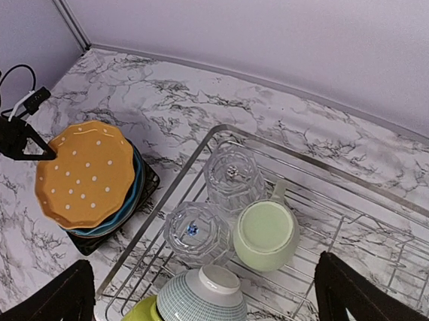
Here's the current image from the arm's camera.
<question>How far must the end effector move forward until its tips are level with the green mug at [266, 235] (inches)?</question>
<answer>Approximately 4.4 inches.</answer>
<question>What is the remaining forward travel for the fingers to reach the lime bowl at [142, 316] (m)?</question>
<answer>0.067 metres forward.</answer>
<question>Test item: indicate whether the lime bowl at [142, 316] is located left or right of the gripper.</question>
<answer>Pretty sure it's left.</answer>
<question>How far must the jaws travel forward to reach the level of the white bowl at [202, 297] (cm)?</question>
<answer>Estimated 8.1 centimetres.</answer>
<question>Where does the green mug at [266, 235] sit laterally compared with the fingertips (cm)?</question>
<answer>That's 6.3 centimetres to the right.</answer>
